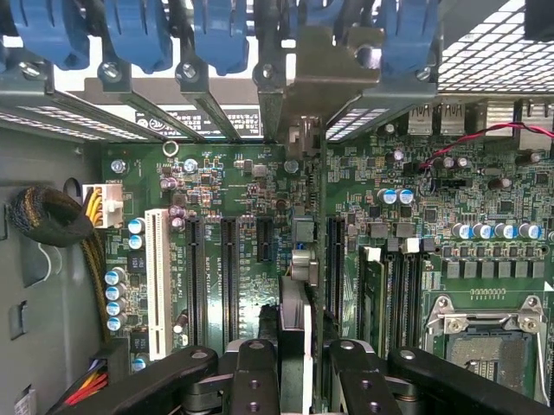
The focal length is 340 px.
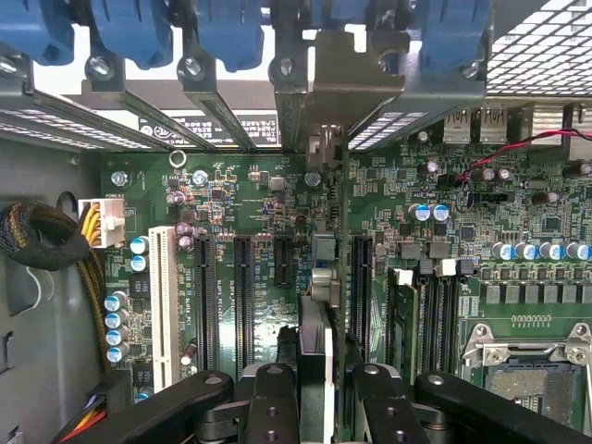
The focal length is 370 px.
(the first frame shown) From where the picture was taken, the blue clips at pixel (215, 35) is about 2.9 in away.
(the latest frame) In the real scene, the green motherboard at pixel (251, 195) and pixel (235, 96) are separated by 4.0 in, point to point.
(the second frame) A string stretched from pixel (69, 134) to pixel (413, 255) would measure 6.4 in.
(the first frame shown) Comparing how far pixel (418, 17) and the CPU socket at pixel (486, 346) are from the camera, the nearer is pixel (418, 17).
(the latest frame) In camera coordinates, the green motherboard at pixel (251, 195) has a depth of 7.5 in.
